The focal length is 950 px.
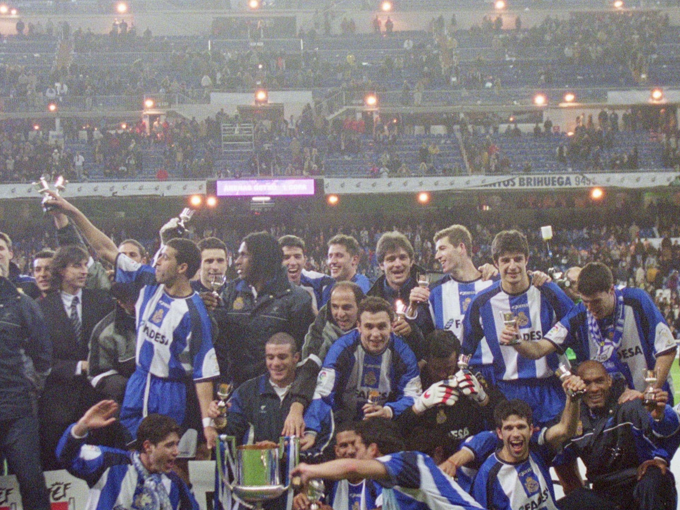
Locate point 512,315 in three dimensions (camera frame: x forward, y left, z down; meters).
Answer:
(6.42, -1.15, 0.40)

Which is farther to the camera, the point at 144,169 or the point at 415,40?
the point at 415,40

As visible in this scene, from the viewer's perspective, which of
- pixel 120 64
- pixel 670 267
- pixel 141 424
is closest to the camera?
pixel 141 424

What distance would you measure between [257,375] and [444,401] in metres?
1.66

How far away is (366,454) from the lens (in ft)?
17.7

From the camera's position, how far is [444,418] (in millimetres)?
6143

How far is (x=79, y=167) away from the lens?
34.6 meters

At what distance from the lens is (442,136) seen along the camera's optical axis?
3780cm

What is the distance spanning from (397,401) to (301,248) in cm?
215

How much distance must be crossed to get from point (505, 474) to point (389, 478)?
723 millimetres

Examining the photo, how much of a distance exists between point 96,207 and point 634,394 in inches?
1251

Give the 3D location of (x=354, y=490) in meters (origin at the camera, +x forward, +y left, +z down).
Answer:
(5.95, -0.09, 1.47)

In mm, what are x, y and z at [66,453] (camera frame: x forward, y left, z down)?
(5725, 1659, 1205)

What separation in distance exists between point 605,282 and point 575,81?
34.8 meters

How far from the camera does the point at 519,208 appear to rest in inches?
1425

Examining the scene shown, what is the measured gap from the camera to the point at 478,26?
44.2 meters

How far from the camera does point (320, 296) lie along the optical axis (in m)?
7.95

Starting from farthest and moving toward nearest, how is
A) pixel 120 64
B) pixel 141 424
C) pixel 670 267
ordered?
1. pixel 120 64
2. pixel 670 267
3. pixel 141 424

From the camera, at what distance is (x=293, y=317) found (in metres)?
6.93

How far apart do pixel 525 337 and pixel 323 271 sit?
83.1 ft

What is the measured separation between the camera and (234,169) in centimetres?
3472

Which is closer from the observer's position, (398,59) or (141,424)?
(141,424)
